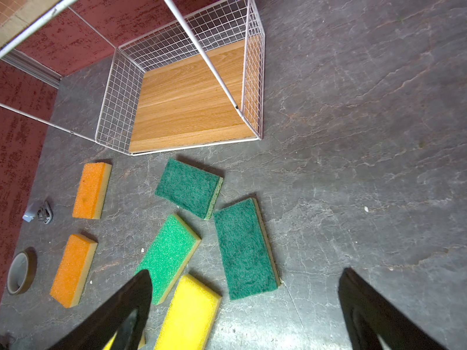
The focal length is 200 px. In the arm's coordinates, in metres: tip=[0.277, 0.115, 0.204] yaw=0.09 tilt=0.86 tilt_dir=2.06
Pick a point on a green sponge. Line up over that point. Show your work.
Green sponge: at (248, 264)
Going straight down, the gripper lands at: (299, 253)
Gap right in the picture ≈ -0.066 m
Gap up in the picture ≈ -0.014 m
Picture right, in the arm's axes = (cos(yaw), sin(yaw)) = (cos(0.09), sin(0.09)) = (0.996, 0.090)
Picture up, in the arm's axes = (-sin(yaw), cos(yaw)) = (-0.090, 0.996)
Move = gap right × picture right + gap up × picture up = -0.066 × (0.996, 0.090) + (-0.014) × (-0.090, 0.996) = (-0.064, -0.020) m
Target = tip + move = (0.277, 0.115) + (-0.064, -0.020) = (0.213, 0.095) m
Length of the move = √((-0.064)² + (-0.020)²) = 0.067 m
Lined up before moving (within 0.02 m)? 0.067 ≥ 0.02, so no
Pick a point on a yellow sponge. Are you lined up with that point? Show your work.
Yellow sponge: at (194, 306)
Going straight down, the gripper lands at: (299, 253)
Gap right in the picture ≈ -0.151 m
Gap up in the picture ≈ -0.070 m
Picture right, in the arm's axes = (cos(yaw), sin(yaw)) = (cos(0.09), sin(0.09)) = (0.996, 0.090)
Picture up, in the arm's axes = (-sin(yaw), cos(yaw)) = (-0.090, 0.996)
Move = gap right × picture right + gap up × picture up = -0.151 × (0.996, 0.090) + (-0.070) × (-0.090, 0.996) = (-0.144, -0.083) m
Target = tip + move = (0.277, 0.115) + (-0.144, -0.083) = (0.133, 0.032) m
Length of the move = √((-0.144)² + (-0.083)²) = 0.166 m
Lined up (within 0.02 m)? 0.166 ≥ 0.02, so no
